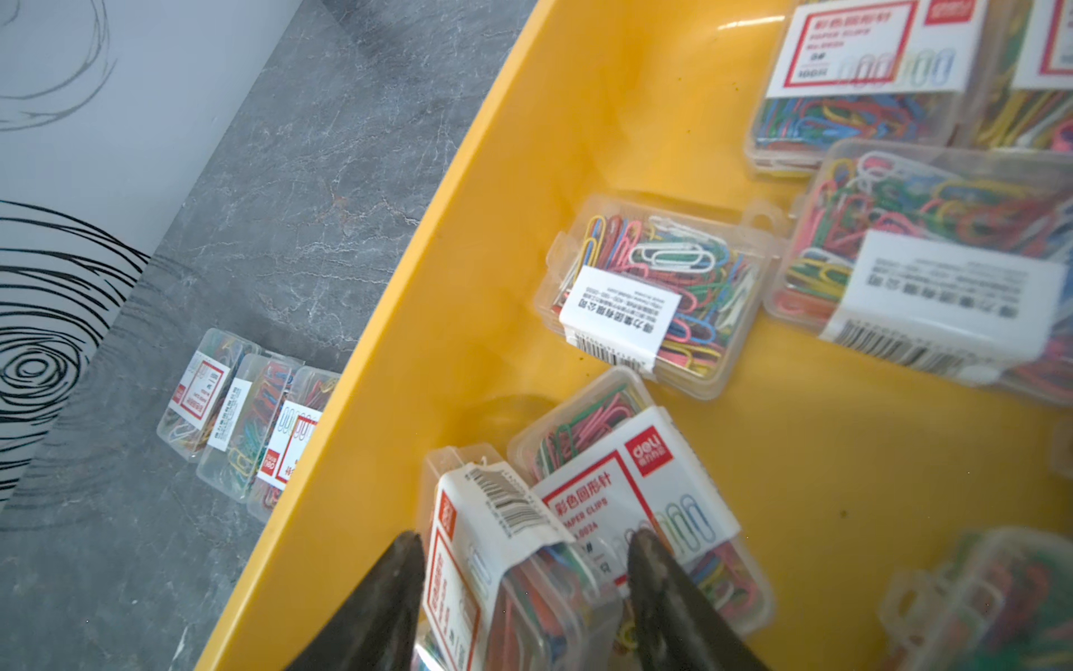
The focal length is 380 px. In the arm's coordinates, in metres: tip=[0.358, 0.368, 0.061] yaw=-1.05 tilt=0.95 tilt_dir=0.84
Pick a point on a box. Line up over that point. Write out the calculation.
Box: at (657, 296)
Going straight down, the gripper lands at: (527, 549)
Error right in the picture ≈ 0.038 m
Error up in the picture ≈ 0.067 m
Picture right, in the arm's axes = (cos(yaw), sin(yaw)) = (cos(-1.05), sin(-1.05)) = (0.498, -0.867)
Picture up, in the arm's axes = (-sin(yaw), cos(yaw)) = (0.867, 0.498)
Move = error right · picture right + error up · picture up = 0.038 · (0.498, -0.867) + 0.067 · (0.867, 0.498) = (0.077, 0.000) m
New position = tip + move = (0.358, 0.368) + (0.077, 0.000) = (0.435, 0.368) m
Distance to move = √(0.077² + 0.000²) = 0.077 m
Already lined up (within 0.02 m)? 0.077 ≥ 0.02, so no
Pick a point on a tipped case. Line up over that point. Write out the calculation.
Tipped case: at (499, 558)
Going straight down, the gripper lands at: (527, 549)
Error right in the picture ≈ -0.005 m
Error up in the picture ≈ -0.002 m
Picture right, in the arm's axes = (cos(yaw), sin(yaw)) = (cos(-1.05), sin(-1.05)) = (0.498, -0.867)
Picture up, in the arm's axes = (-sin(yaw), cos(yaw)) = (0.867, 0.498)
Move = error right · picture right + error up · picture up = -0.005 · (0.498, -0.867) + (-0.002) · (0.867, 0.498) = (-0.004, 0.003) m
New position = tip + move = (0.358, 0.368) + (-0.004, 0.003) = (0.354, 0.371) m
Distance to move = √((-0.004)² + 0.003²) = 0.005 m
Already lined up (within 0.02 m)? 0.005 < 0.02, so yes
